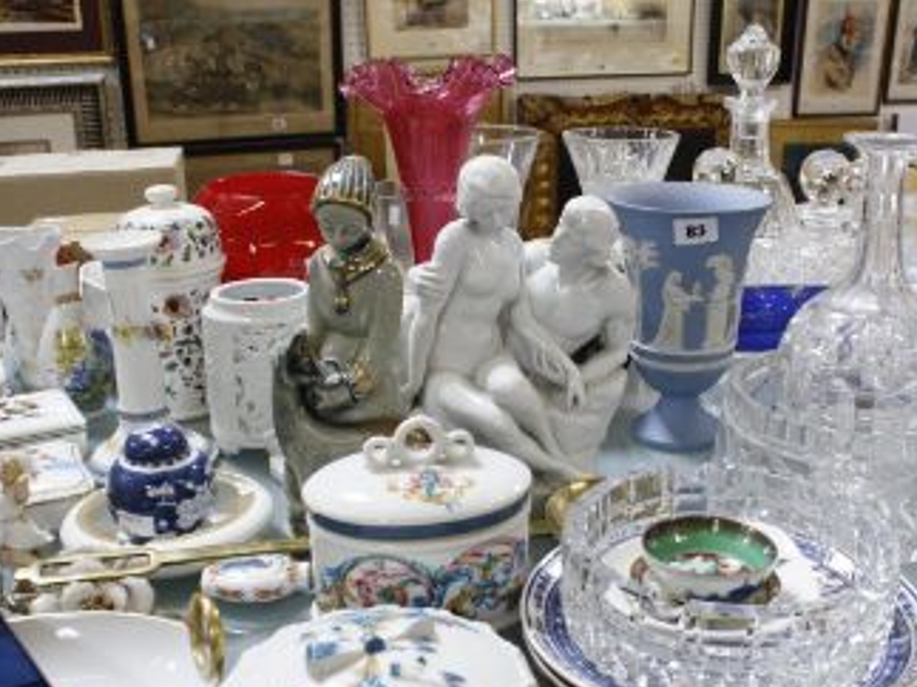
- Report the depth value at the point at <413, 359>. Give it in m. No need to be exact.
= 1.3
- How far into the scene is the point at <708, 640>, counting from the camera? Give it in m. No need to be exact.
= 1.1
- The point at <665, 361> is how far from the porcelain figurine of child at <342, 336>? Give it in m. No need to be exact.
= 0.3
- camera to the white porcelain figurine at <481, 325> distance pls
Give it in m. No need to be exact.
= 1.3
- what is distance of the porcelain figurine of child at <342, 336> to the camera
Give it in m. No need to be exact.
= 1.3
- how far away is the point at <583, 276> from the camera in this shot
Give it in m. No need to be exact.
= 1.4
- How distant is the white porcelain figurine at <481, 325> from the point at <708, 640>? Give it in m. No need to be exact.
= 0.4
